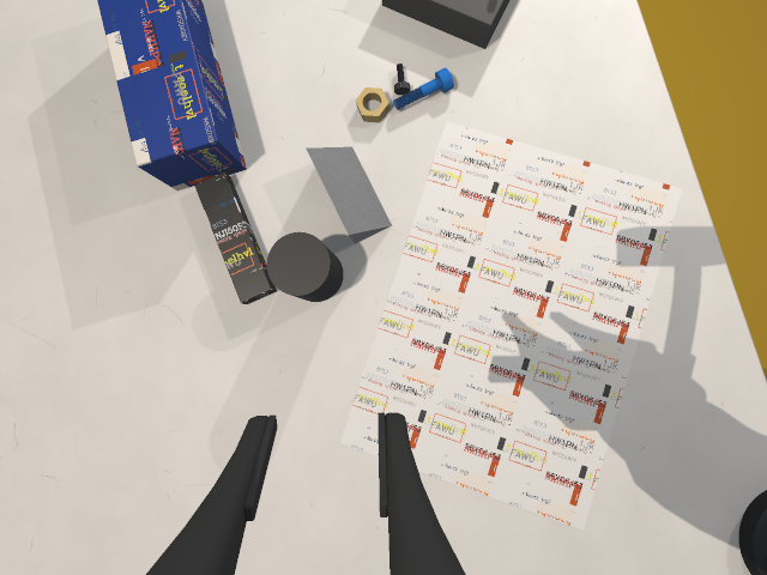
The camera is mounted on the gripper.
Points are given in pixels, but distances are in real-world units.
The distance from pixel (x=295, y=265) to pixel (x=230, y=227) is 96 mm.
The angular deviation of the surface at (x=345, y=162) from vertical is 42°.
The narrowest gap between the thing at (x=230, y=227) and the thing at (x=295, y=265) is 14 mm.
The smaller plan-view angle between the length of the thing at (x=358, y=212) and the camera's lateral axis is 64°.
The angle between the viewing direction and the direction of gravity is 7°.
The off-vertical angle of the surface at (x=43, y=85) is 90°.
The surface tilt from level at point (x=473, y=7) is 0°.
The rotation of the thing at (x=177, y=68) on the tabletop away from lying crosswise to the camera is 74°.
